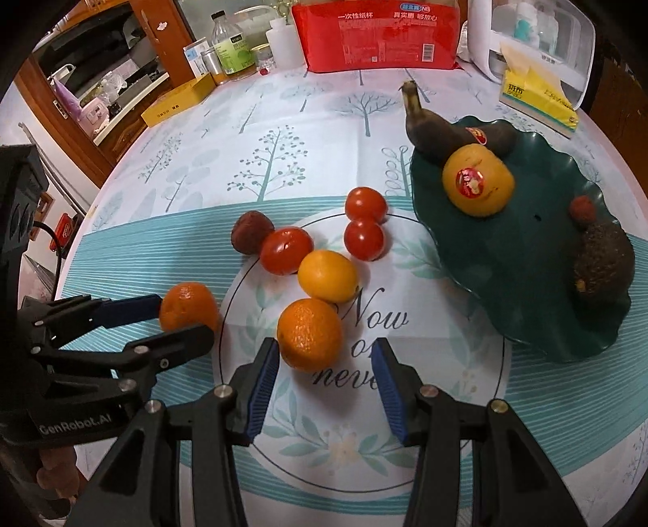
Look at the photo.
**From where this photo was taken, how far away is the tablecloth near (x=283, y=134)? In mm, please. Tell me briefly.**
250 mm, roughly.

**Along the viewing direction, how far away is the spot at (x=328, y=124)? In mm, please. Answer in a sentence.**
I'd estimate 244 mm.

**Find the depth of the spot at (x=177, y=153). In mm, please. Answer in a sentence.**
The camera is 296 mm from the spot at (x=177, y=153).

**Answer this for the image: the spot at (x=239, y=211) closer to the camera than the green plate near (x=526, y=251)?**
no

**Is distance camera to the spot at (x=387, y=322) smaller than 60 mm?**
no

